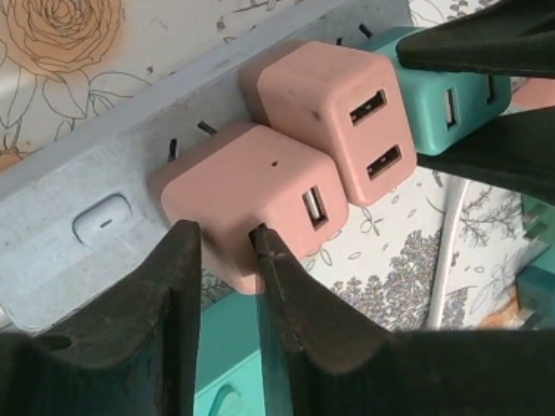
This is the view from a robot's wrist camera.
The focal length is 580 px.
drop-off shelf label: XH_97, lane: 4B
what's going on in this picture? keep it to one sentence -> black gripper fingers are at a pink block with a usb-style slot, next to another pink block and a teal one along a grey strip on a floral surface.
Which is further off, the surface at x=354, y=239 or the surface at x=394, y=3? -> The surface at x=354, y=239.
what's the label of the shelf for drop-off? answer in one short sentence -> the drop-off shelf label is XH_97.
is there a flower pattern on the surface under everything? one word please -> yes
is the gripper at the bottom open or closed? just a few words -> partly open, around a pink block
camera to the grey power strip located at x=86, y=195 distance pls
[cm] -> About 16.7 centimetres.
